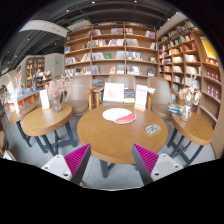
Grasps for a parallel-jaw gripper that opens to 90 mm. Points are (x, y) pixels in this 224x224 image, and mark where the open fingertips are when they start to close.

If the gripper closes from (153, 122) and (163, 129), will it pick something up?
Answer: No

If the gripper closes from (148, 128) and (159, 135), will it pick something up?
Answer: No

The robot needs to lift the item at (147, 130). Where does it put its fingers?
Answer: [[147, 125], [157, 133]]

